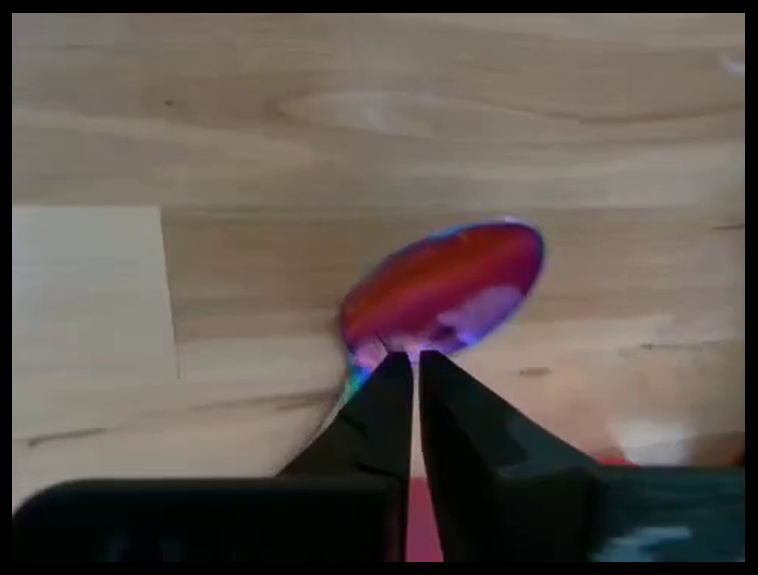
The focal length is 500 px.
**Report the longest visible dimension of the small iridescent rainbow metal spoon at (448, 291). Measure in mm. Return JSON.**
{"result_mm": 55}

